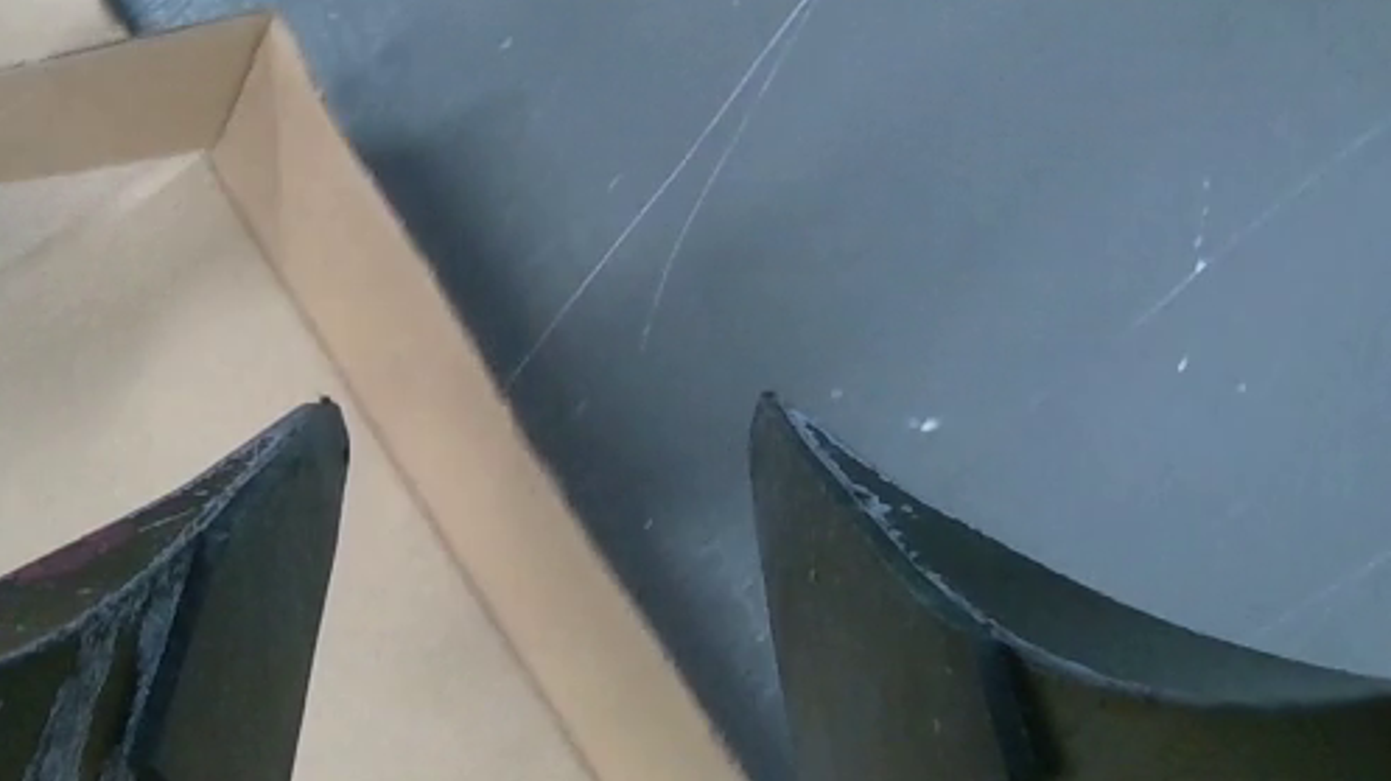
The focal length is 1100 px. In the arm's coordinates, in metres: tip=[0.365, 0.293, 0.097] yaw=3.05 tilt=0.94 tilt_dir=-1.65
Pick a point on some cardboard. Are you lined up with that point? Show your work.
Cardboard: pixel (177, 256)
Going straight down, the gripper lands at: (557, 403)
Gap right in the picture ≈ -0.081 m
Gap up in the picture ≈ 0.031 m
Picture right, in the arm's axes = (cos(yaw), sin(yaw)) = (cos(3.05), sin(3.05)) = (-0.996, 0.091)
Picture up, in the arm's axes = (-sin(yaw), cos(yaw)) = (-0.091, -0.996)
Move = gap right × picture right + gap up × picture up = -0.081 × (-0.996, 0.091) + 0.031 × (-0.091, -0.996) = (0.078, -0.038) m
Goal = tip + move = (0.365, 0.293) + (0.078, -0.038) = (0.443, 0.255) m
Length of the move = √(0.078² + (-0.038)²) = 0.087 m
Lined up (within 0.02 m)? 0.087 ≥ 0.02, so no
